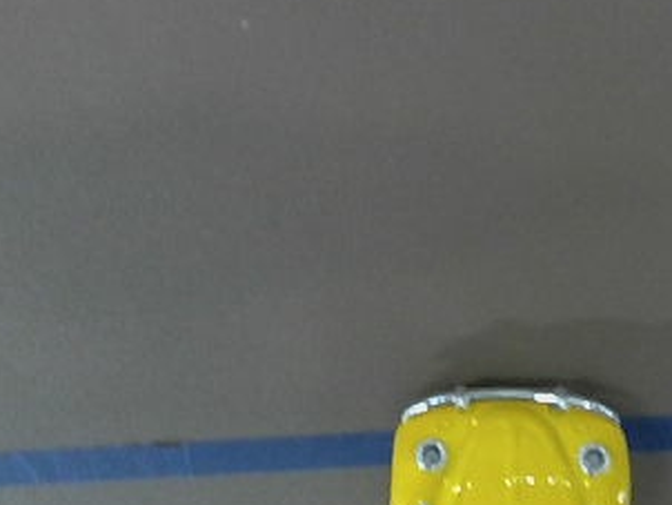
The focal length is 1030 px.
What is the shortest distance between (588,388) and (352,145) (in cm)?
7.3

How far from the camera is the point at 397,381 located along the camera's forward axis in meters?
0.215

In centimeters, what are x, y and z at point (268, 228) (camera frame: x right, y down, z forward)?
(-1.3, -0.5, 19.7)

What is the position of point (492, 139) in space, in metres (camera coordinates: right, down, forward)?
(0.028, -0.020, 0.183)

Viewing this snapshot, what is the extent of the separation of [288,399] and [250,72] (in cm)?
7.4

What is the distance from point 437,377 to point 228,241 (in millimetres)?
52

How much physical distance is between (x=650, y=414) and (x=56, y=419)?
127 millimetres

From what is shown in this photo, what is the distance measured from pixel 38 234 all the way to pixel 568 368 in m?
0.108

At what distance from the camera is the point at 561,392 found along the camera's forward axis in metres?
0.203

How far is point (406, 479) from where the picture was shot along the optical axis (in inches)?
7.99

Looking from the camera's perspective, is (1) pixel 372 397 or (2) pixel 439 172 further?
(1) pixel 372 397

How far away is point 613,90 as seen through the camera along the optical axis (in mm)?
176

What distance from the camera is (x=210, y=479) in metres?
0.233

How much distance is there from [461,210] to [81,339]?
0.270 feet

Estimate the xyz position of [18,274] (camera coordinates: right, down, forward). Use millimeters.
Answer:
(-61, 4, 207)

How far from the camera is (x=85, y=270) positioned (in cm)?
20.5

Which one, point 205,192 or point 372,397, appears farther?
point 372,397

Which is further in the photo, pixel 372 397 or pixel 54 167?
pixel 372 397

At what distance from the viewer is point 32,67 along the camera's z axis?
0.183m

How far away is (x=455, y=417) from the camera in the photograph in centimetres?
20.3

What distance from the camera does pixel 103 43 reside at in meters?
0.179
